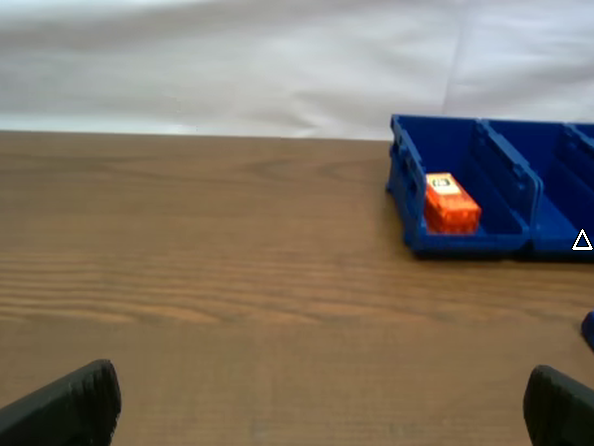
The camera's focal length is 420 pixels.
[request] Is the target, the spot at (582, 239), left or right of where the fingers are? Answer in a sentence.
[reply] In the photo, the spot at (582, 239) is found to the right of the gripper.
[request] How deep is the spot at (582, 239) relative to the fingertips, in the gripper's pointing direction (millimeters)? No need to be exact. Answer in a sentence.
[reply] Looking down the gripper's axis, the fingertips are behind the spot at (582, 239) by 272 millimetres.
